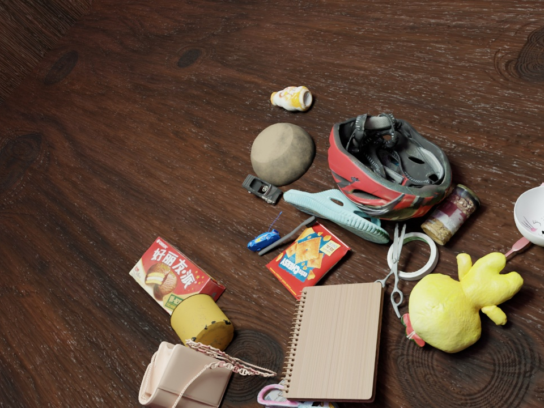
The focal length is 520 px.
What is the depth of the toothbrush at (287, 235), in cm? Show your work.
Edges: (259, 255), (315, 217)
Actual size parallel to the image plane ≈ 14.6 cm
Size in pixels = √((315 − 259)² + (255 − 217)²) = 68 px
Distance = focal length × actual size / size in pixels = 520 × 14.6 / 68 = 111.6 cm
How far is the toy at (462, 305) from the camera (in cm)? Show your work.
Edges: (414, 339), (515, 272)
Actual size parallel to the image plane ≈ 19.9 cm
Size in pixels = √((515 − 414)² + (339 − 272)²) = 121 px
Distance = focal length × actual size / size in pixels = 520 × 19.9 / 121 = 85.5 cm
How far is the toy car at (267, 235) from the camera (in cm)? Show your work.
Edges: (247, 246), (282, 212)
Actual size parallel to the image plane ≈ 10.8 cm
Size in pixels = √((282 − 247)² + (246 − 212)²) = 49 px
Distance = focal length × actual size / size in pixels = 520 × 10.8 / 49 = 114.6 cm
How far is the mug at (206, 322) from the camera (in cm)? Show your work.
Edges: (183, 300), (223, 350)
Actual size parallel to the image plane ≈ 13.2 cm
Size in pixels = √((223 − 183)² + (350 − 300)²) = 64 px
Distance = focal length × actual size / size in pixels = 520 × 13.2 / 64 = 107.2 cm
